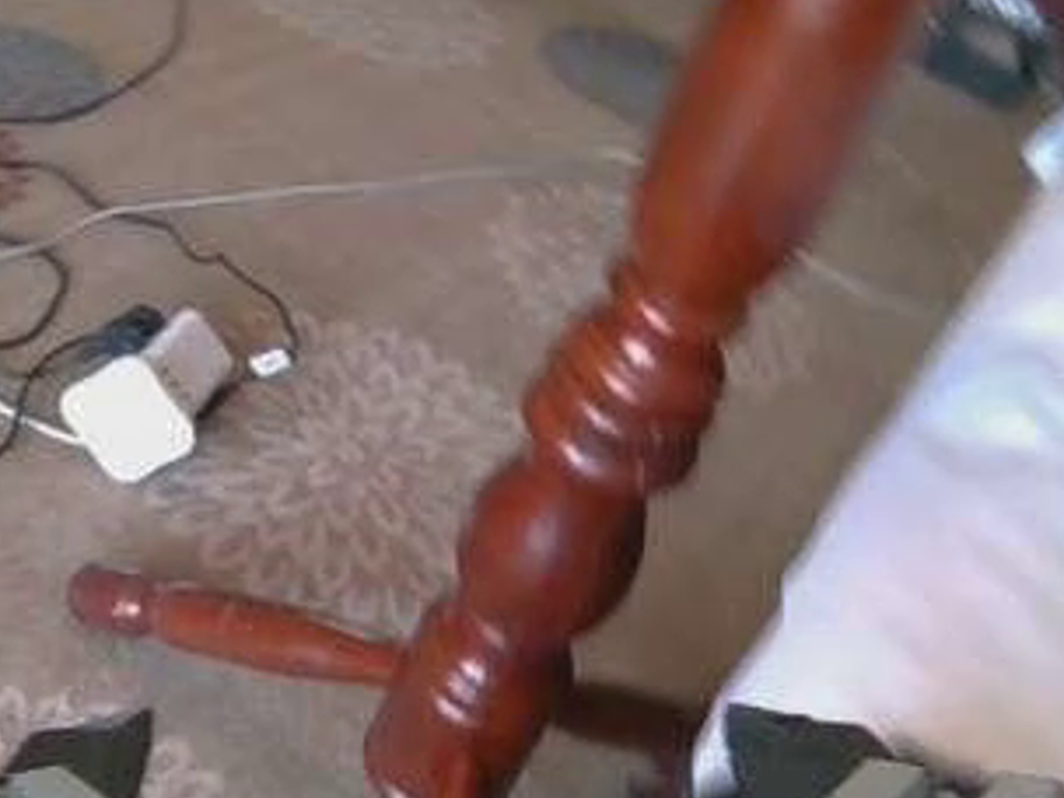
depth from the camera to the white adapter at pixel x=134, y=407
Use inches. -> ~47.2 inches
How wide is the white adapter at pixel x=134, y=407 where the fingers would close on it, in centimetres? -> ~9.8 centimetres
